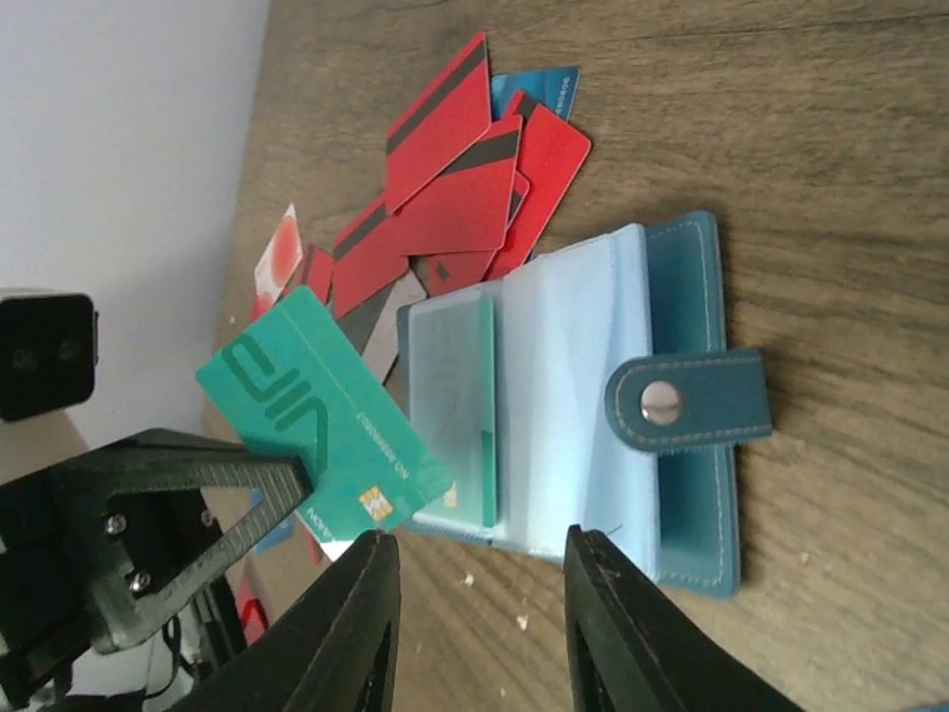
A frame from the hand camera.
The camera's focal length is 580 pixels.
- After swapping the positions of the small red VIP card located at 450,117 and the teal VIP card located at 291,386 in an editor, which side of the teal VIP card located at 291,386 is the small red VIP card located at 450,117 on, right or left?
- Left
- If the picture were rotated 270 degrees clockwise, would the small red VIP card located at 450,117 appear above or below the teal VIP card located at 291,386?
- Above
